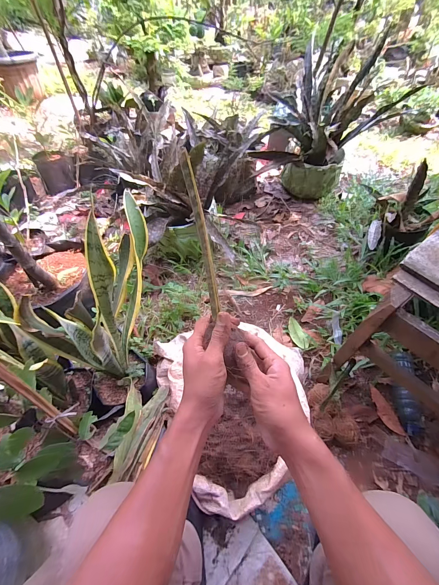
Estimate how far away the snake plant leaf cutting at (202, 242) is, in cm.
29.5
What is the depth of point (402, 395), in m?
0.73
